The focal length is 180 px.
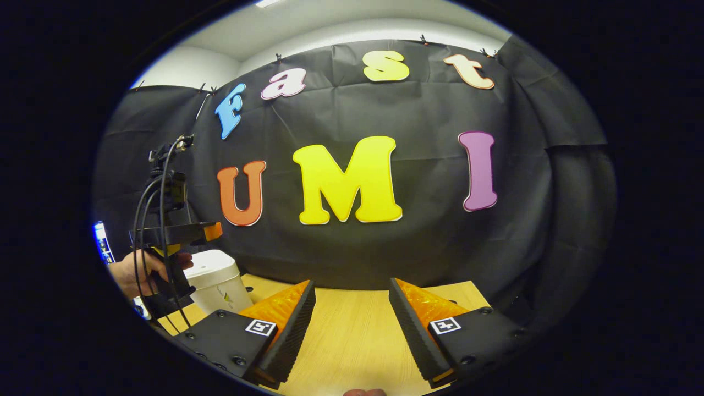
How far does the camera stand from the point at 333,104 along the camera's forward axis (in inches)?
22.51

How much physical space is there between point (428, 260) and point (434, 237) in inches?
4.37

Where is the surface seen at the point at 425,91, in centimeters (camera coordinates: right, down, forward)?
(27.9, -48.9, 50.4)

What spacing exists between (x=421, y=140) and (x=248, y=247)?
2.827 ft

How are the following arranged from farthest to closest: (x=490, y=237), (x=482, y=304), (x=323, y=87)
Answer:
(x=323, y=87) → (x=490, y=237) → (x=482, y=304)

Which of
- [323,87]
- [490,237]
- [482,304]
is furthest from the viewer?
[323,87]

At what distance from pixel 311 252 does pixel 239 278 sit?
0.302m

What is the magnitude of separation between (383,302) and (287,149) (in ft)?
2.479

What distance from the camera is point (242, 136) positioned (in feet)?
2.055

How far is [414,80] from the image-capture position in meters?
0.509

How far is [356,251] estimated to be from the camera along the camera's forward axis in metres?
0.600

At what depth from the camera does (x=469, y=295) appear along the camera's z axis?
0.483 metres

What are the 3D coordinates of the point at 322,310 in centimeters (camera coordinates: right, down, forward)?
(-11.5, 44.7, 52.8)

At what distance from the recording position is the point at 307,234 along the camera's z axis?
62.1 centimetres

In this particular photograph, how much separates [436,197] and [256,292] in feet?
2.800

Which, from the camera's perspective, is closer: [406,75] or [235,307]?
[235,307]

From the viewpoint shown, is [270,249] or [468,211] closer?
[468,211]

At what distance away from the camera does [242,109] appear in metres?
0.613

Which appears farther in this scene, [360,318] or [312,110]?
[312,110]

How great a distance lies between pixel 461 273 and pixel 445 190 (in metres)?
0.413

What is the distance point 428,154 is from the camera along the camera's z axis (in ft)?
1.684

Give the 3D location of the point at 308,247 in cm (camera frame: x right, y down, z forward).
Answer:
(-17.0, 18.8, 63.1)

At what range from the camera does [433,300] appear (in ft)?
0.319
